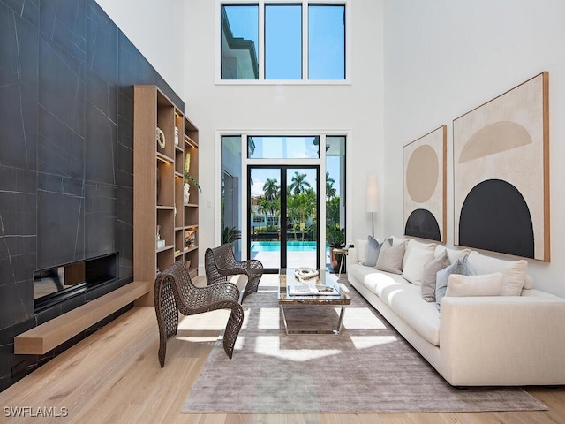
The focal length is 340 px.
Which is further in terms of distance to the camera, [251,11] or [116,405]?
[251,11]

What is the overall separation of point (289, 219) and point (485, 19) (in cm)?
432

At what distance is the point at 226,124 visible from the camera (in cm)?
645

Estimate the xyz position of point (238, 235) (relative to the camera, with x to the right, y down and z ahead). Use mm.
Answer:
(-854, 457, 6656)

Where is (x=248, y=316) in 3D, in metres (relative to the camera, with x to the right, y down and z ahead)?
(-0.37, 1.14, 3.72)

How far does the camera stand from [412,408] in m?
2.01

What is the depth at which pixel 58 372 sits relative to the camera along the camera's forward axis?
247 cm

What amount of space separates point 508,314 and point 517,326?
0.31 feet

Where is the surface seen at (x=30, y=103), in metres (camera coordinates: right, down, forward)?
(-1.77, -0.76, 2.39)

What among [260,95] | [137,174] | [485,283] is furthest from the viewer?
[260,95]

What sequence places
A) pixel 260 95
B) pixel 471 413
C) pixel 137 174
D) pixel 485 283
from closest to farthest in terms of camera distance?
1. pixel 471 413
2. pixel 485 283
3. pixel 137 174
4. pixel 260 95

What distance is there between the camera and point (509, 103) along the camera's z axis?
296 cm

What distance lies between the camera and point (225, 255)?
186 inches

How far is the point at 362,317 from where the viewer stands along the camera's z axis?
3.74 m

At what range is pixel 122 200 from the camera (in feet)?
12.7

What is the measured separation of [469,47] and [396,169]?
95.6 inches

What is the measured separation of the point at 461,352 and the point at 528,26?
2.61 m

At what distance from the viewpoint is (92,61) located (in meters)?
3.26

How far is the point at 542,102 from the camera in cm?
259

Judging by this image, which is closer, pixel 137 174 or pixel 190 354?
pixel 190 354

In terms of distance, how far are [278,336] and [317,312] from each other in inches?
34.1

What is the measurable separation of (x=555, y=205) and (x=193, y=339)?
313 centimetres

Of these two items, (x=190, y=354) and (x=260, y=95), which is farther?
(x=260, y=95)
